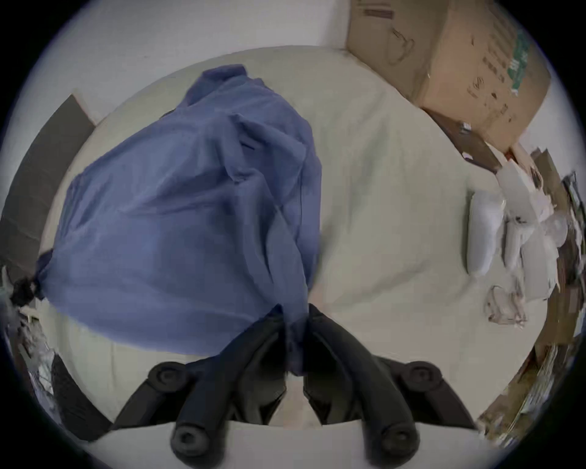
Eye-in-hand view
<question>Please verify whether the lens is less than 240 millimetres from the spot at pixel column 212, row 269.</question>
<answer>yes</answer>
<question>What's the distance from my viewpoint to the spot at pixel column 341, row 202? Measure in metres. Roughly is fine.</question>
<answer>0.14 metres from the camera.</answer>
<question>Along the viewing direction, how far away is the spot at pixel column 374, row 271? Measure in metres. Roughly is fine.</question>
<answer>Close to 0.12 metres.</answer>
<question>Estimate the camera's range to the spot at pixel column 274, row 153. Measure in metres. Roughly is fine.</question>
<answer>That's 0.16 metres.</answer>
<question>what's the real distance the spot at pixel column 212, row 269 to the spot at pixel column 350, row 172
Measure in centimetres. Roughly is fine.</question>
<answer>Somewhere around 15 centimetres.</answer>
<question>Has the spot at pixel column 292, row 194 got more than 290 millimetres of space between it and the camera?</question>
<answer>no</answer>
